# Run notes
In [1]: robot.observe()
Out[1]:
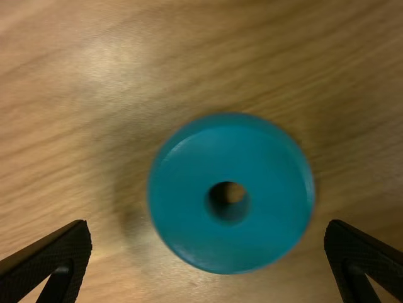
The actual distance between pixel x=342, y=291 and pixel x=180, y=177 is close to 0.061 metres.
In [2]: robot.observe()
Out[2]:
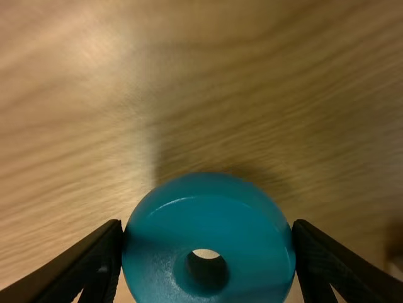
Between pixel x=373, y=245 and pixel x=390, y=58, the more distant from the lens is pixel x=373, y=245.
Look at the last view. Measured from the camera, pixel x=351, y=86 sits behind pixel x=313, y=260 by 0.038 metres.
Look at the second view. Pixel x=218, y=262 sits 0.094 metres from the camera.
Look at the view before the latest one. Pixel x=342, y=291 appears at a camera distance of 0.072 metres.
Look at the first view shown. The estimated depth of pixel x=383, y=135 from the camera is 0.097 metres.
